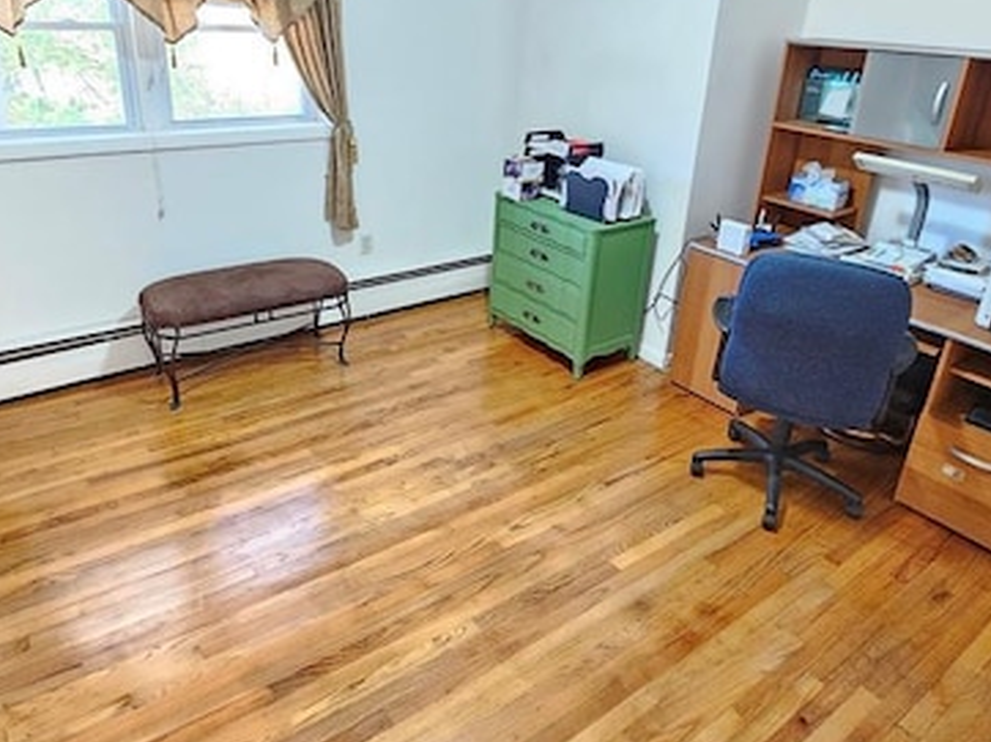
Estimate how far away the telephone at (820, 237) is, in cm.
303.7
